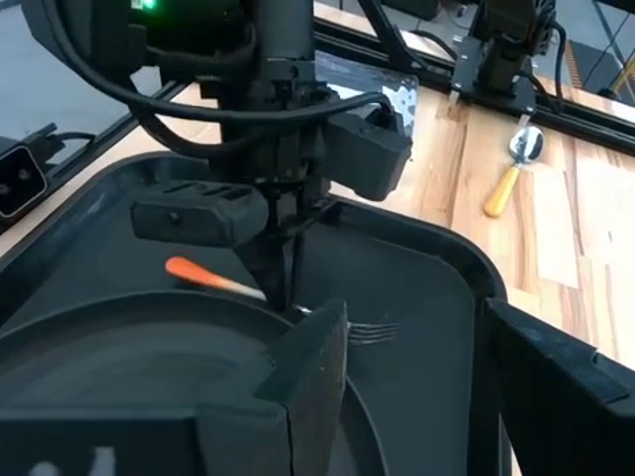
Operator: In 3D, how far are the fingertips from the tray located at [410, 273]?
Options: 43.6 cm | 26.7 cm
Robot: 26.7 cm
Operator: my fingertips and the fork located at [365, 335]: how far apart?
Options: 22.2 cm | 31.8 cm
Robot: 22.2 cm
